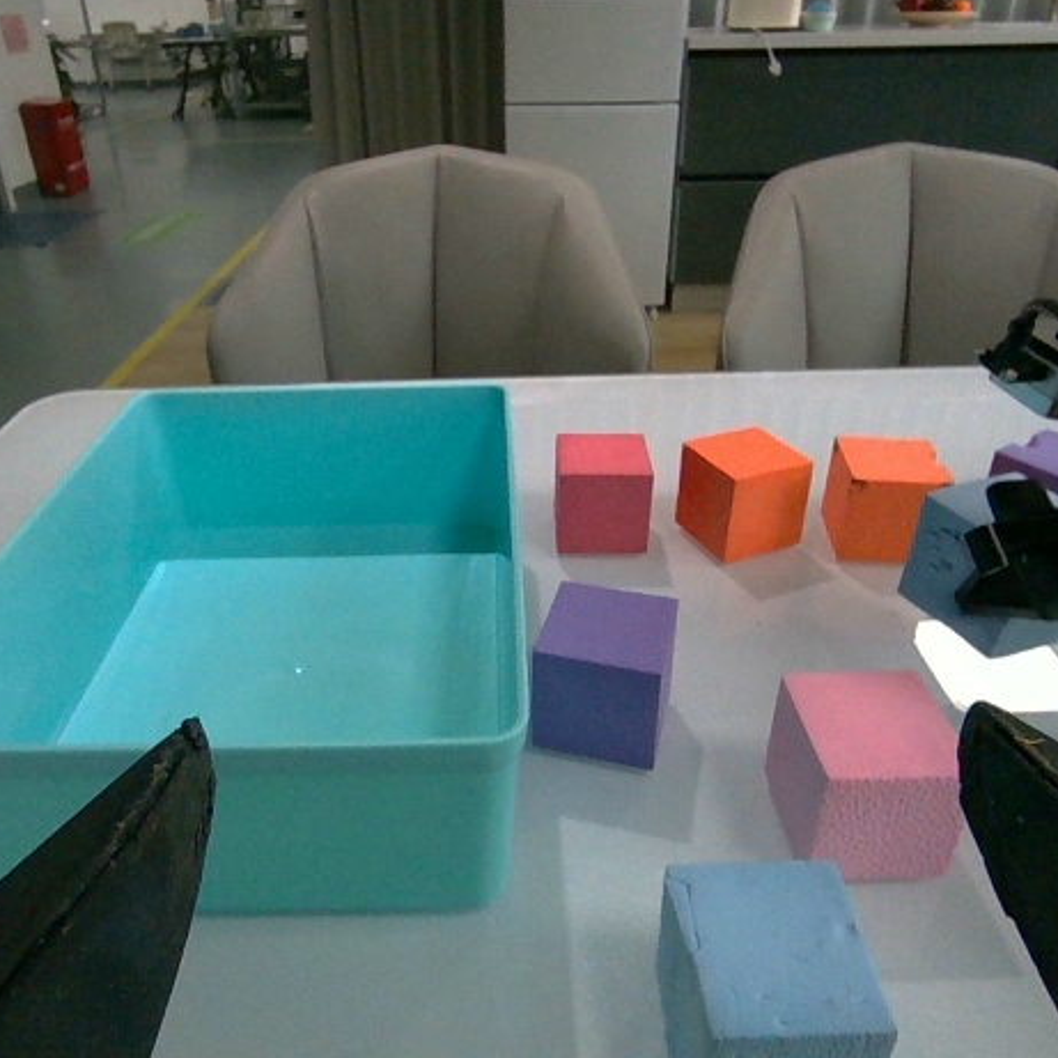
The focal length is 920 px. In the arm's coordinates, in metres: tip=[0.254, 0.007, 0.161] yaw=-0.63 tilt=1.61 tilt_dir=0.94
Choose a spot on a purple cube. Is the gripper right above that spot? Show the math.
Purple cube: pixel (607, 639)
Going straight down, the gripper lands: below the image
Offset right in the image ≈ 0.054 m
Offset up in the image ≈ 0.263 m
Image right, in the arm's axes = (cos(yaw), sin(yaw)) = (cos(-0.63), sin(-0.63)) = (0.808, -0.589)
Image up, in the arm's axes = (-sin(yaw), cos(yaw)) = (0.589, 0.808)
Move = offset right × image right + offset up × image up = 0.054 × (0.808, -0.589) + 0.263 × (0.589, 0.808) = (0.199, 0.181) m
New position = tip + move = (0.254, 0.007) + (0.199, 0.181) = (0.453, 0.188) m
Distance to move = √(0.199² + 0.181²) = 0.269 m
Lined up (within 0.02 m)? 0.269 ≥ 0.02, so no
